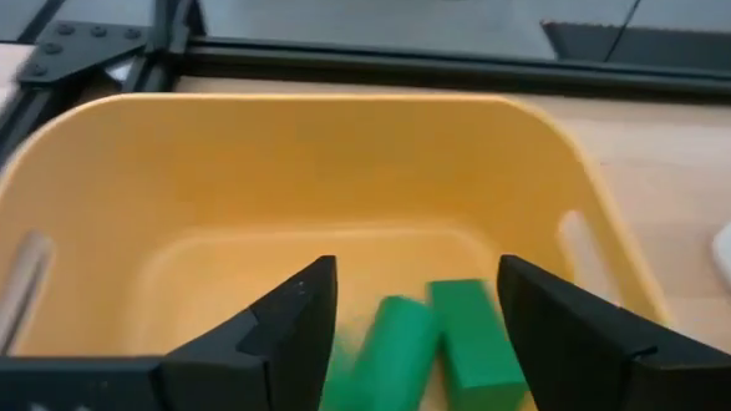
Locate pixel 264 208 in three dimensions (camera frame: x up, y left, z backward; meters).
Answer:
(-0.002, 0.051, -0.205)

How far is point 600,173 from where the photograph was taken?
10.27 inches

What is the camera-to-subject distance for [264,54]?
0.279 meters

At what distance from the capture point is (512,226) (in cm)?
20.0

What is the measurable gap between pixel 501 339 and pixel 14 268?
181mm

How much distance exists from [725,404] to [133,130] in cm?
19.3

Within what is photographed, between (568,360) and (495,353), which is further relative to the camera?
(495,353)

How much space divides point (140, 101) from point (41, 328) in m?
0.090

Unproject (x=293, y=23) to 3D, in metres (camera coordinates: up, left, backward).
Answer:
(0.750, 0.296, -1.674)

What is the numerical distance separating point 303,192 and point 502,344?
115 mm

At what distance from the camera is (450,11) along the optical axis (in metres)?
1.821

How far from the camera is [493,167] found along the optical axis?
0.194m

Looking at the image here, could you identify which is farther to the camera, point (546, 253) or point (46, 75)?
point (46, 75)

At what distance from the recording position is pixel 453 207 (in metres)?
0.217

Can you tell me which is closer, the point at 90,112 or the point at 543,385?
the point at 543,385

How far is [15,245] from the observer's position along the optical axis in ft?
0.452

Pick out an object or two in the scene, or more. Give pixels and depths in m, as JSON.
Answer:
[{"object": "yellow bin", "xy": [288, 181], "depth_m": 0.194}]

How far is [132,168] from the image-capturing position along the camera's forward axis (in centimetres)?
18.0
